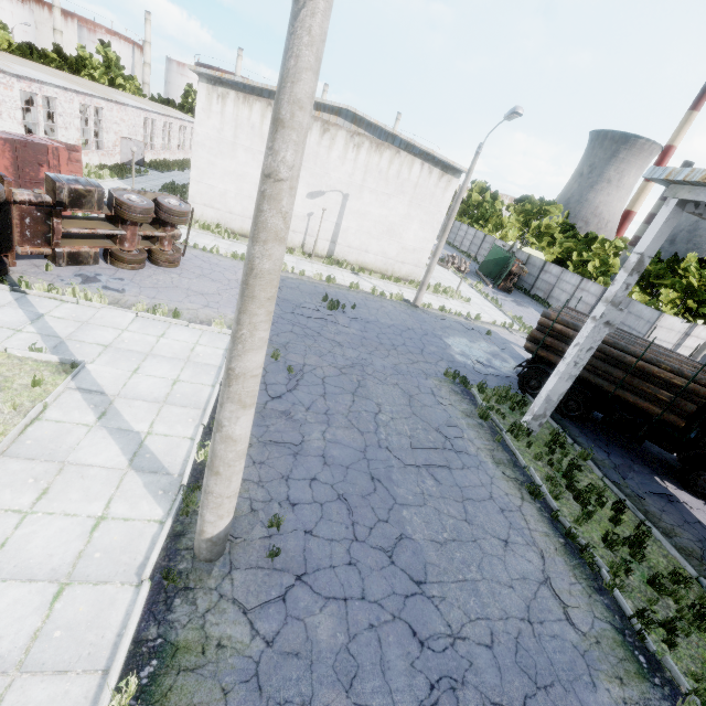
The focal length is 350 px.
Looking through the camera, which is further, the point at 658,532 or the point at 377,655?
the point at 658,532

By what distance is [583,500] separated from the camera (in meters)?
9.62

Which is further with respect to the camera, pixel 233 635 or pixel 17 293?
pixel 17 293

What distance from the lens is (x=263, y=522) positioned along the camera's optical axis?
21.4 feet

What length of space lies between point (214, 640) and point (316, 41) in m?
6.87

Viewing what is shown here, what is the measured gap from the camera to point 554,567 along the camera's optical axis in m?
7.58

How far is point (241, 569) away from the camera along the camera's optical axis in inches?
224

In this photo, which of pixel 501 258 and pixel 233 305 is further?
pixel 501 258

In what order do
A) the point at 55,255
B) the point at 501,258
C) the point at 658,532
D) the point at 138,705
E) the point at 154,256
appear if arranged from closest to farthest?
1. the point at 138,705
2. the point at 658,532
3. the point at 55,255
4. the point at 154,256
5. the point at 501,258

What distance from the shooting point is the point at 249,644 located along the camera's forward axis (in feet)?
16.0

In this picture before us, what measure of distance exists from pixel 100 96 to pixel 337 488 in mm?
35802

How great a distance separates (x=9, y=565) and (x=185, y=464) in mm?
2698

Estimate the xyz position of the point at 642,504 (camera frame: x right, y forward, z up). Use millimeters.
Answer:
(8709, 10617, -4562)

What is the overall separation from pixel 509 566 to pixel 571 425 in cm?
863

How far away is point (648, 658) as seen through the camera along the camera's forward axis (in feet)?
21.2

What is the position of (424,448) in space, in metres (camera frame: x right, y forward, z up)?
(1.97, 9.78, -2.64)

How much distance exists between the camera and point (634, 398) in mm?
12352

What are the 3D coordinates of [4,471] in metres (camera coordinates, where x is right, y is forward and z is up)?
(-5.83, 5.91, -1.99)

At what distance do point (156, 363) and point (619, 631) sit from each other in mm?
11895

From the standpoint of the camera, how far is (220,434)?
14.7 ft

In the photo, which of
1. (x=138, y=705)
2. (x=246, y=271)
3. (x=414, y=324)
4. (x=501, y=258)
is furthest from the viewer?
(x=501, y=258)

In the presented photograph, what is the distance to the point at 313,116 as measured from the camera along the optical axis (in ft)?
67.9

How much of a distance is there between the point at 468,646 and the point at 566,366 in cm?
830
